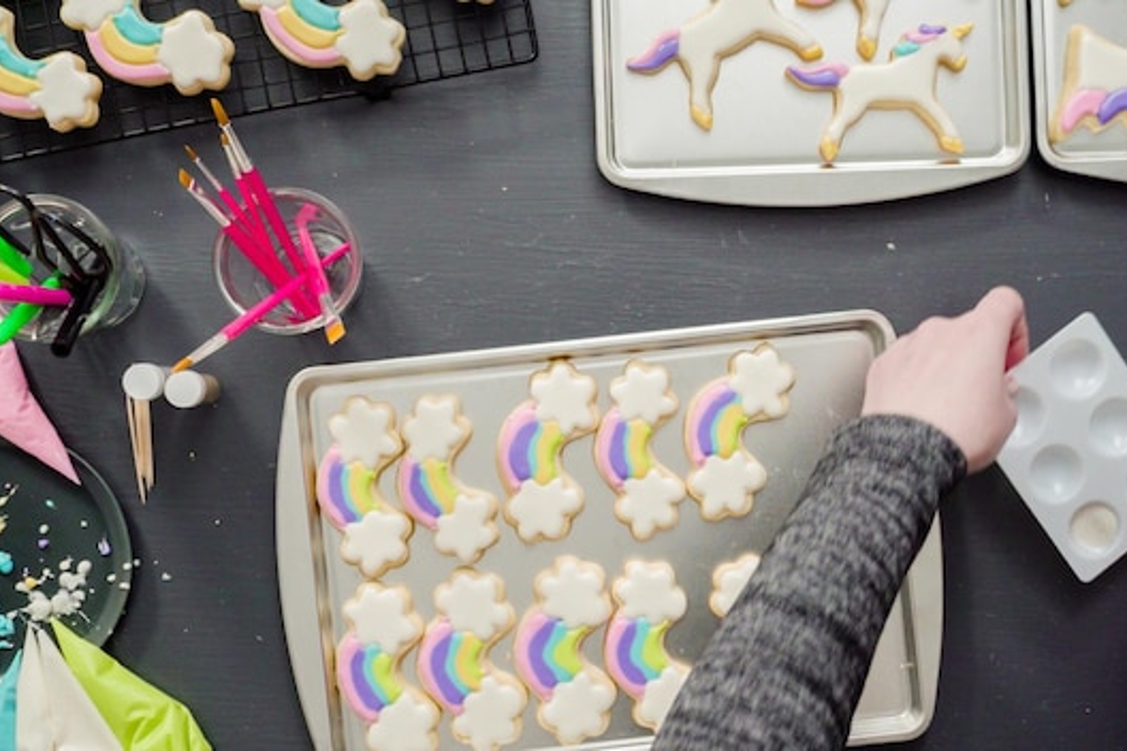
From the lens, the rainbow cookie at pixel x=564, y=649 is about 93.1 centimetres away.
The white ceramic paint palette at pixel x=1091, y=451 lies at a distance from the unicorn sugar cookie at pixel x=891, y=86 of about 22.6 centimetres.
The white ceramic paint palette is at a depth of 92.8 centimetres.
